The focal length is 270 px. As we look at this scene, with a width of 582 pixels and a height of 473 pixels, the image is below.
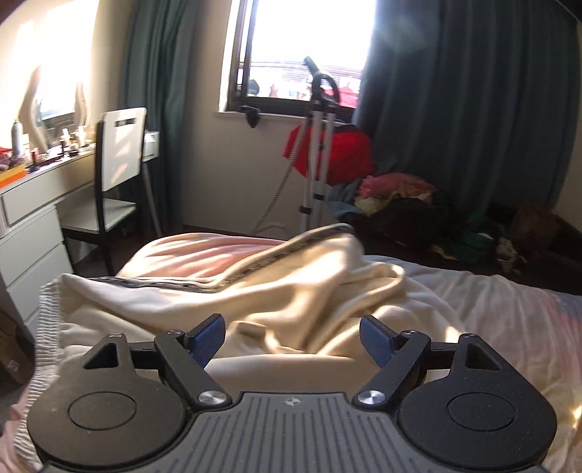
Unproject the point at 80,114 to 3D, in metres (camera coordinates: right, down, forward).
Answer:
(-1.192, -0.786, 1.009)

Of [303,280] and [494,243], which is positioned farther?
[494,243]

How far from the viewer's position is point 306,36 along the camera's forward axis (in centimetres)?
125.8

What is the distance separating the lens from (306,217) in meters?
1.105

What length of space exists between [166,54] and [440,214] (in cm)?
176.7

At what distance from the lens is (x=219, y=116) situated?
4.808ft

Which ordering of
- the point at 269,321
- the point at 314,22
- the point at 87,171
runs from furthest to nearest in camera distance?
the point at 314,22 > the point at 87,171 > the point at 269,321

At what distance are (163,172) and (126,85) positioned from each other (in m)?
0.699

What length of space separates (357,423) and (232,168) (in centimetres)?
170.4

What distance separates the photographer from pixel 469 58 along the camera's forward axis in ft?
3.172

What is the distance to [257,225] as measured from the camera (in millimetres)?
1819

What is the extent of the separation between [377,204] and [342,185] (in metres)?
0.243

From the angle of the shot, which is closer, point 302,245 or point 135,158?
point 302,245

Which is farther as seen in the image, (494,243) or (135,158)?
(135,158)

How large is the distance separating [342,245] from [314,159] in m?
0.663

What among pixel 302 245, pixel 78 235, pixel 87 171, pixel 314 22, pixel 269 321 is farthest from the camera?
pixel 314 22

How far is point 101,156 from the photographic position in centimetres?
85.7

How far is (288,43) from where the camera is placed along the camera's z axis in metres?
1.302

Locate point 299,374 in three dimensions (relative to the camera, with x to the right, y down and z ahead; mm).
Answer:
(6, 125, 267)

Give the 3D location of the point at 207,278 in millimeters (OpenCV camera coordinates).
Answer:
(-149, 41, 451)

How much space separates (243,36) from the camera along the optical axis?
1286mm

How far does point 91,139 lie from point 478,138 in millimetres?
2210

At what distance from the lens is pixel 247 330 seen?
30.5 centimetres
